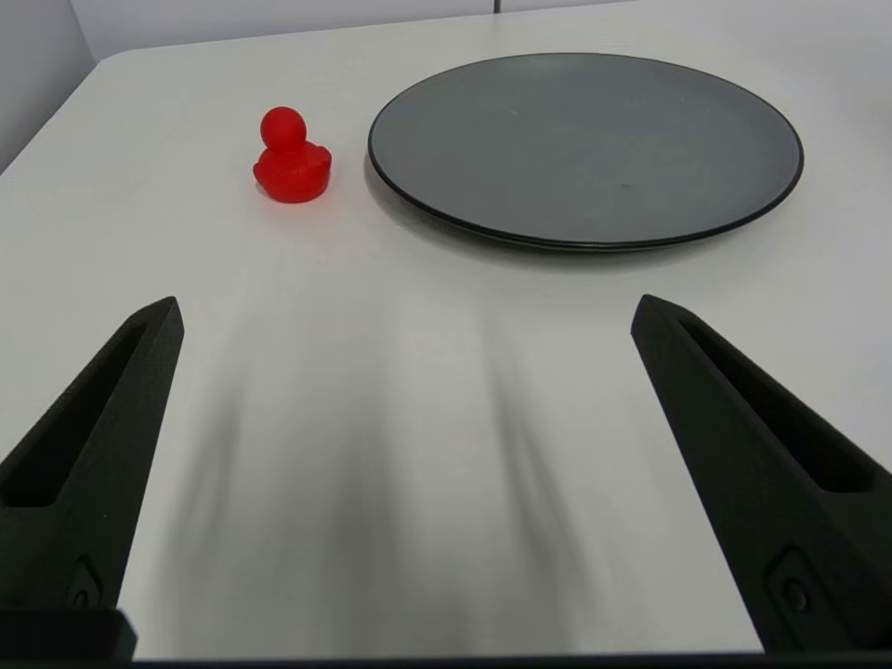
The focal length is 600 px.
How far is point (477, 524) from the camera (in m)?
0.193
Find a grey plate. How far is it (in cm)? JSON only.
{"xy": [598, 151], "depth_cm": 34.2}
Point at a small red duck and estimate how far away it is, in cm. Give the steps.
Pixel: (293, 163)
Endpoints: (286, 201), (300, 117)
Size in the image = √((300 − 286)² + (201 − 117)²) = 85 px
Physical size ≈ 4.8 cm
Depth = focal length × physical size / size in the image = 600 × 4.8 / 85 = 33.9 cm
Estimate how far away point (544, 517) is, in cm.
19.2
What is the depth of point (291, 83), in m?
0.482
